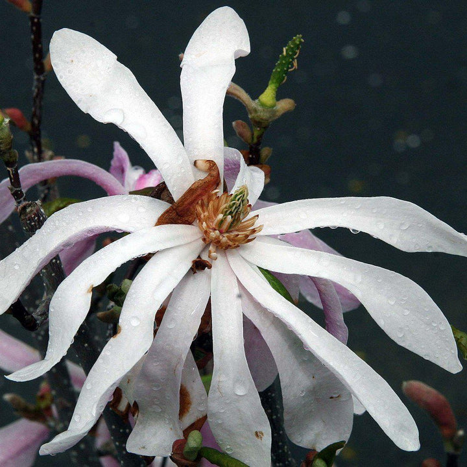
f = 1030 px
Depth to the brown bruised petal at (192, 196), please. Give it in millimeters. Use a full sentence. In this image, the depth of the brown bruised petal at (192, 196) is roughly 237 mm.
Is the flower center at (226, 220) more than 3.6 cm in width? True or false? False.
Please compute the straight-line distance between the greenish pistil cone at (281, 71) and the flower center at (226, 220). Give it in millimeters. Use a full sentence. In the real scene, the greenish pistil cone at (281, 71) and the flower center at (226, 220) are separated by 44 mm, point to point.
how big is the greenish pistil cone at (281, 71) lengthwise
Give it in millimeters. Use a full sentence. The longest side of the greenish pistil cone at (281, 71) is approximately 20 mm.
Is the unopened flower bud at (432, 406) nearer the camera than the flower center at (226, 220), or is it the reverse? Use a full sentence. Weighing the unopened flower bud at (432, 406) against the flower center at (226, 220) for camera distance, the nearer is the flower center.
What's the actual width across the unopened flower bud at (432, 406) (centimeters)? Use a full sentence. A grasp on the unopened flower bud at (432, 406) requires a jaw opening of about 0.6 cm.
